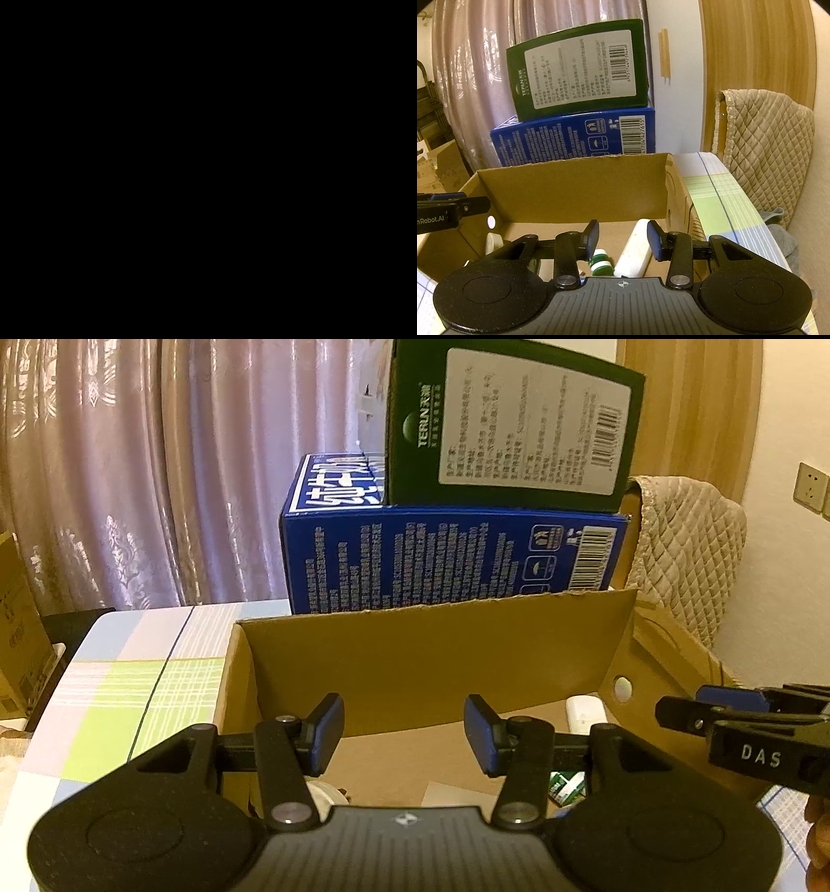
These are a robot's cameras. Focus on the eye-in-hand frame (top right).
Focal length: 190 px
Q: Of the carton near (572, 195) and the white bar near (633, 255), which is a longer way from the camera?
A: carton
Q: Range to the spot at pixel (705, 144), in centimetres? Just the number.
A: 51.0
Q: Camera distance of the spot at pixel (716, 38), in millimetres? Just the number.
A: 347
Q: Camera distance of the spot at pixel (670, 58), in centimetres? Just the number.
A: 66.2
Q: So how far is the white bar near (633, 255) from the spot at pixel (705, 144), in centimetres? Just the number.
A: 39.0
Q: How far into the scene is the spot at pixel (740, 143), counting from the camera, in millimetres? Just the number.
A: 438
